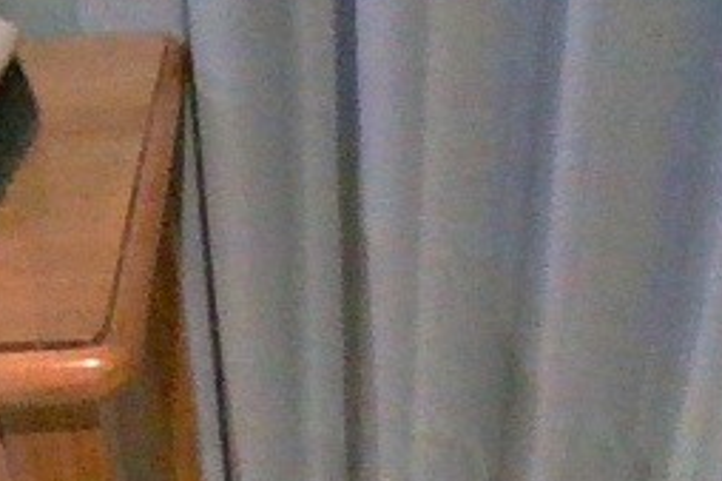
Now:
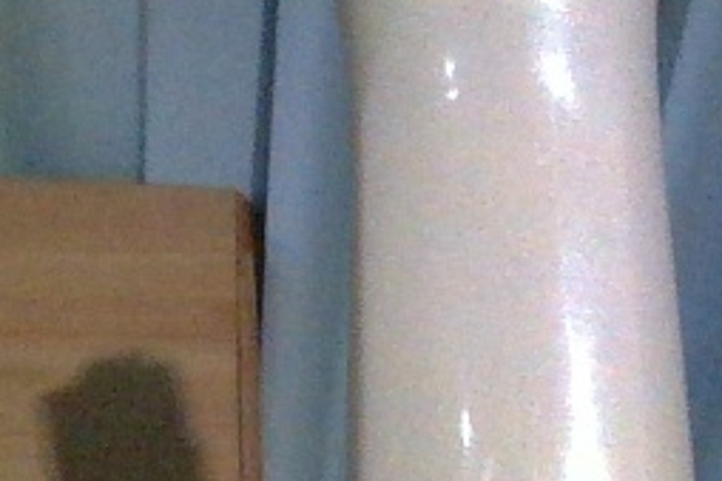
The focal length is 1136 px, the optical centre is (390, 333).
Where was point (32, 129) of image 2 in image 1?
out of view
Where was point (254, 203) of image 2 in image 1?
[182, 44]
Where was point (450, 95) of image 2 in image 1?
out of view
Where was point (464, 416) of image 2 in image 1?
moved
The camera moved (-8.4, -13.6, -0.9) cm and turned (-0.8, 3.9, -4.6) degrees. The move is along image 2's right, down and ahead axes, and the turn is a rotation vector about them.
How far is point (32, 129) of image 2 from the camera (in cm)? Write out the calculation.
Match in image 1: out of view, so can't triangulate
Depth by eye ≈ 76.4 cm
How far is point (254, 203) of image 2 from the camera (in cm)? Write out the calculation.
Match in image 1: (182, 44)
Lens distortion: small
Corrected for the turn = (182, 44) rotated by (0.8, -3.9, 4.6) degrees = (125, 4)
Disparity in y = 4 − 203 = -199 px
Pixels from centre = 4 − 333 = -329 px
Depth = (focal length × move down − pixels from centre × move ahead) / disparity = (1136 × (-13.6) − (-329) × (-0.9)) / (-199) = (-15449.6 − 296.1) / (-199) = -15745.7 / (-199) = 79.1 cm
